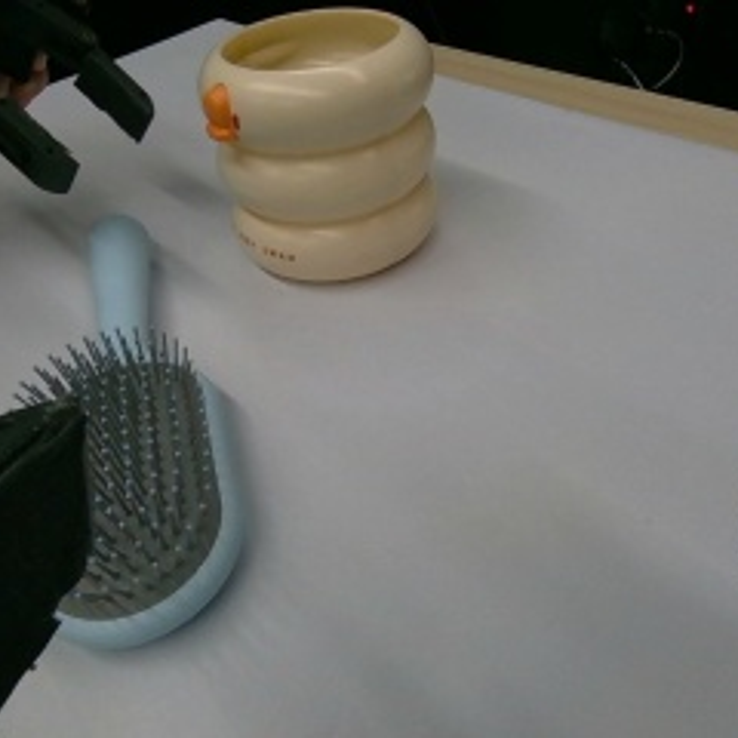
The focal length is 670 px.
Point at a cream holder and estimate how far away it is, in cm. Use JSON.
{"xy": [315, 81], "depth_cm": 25.6}
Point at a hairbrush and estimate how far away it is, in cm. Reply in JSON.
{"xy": [158, 450], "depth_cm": 21.7}
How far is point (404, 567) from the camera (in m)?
0.21
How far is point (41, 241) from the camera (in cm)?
38.5
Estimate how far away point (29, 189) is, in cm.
43.4
